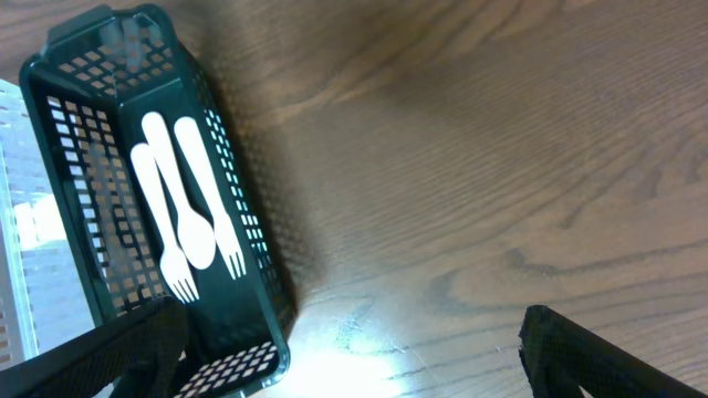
How far should the end effector advance along its axis to be level with the black basket located at (114, 71)? Say it as you would aloud. Ten inches
How much should the claw move across and up or down to aim at the black basket located at (114, 71)? Say it as you would aloud. Left eight inches; up two inches
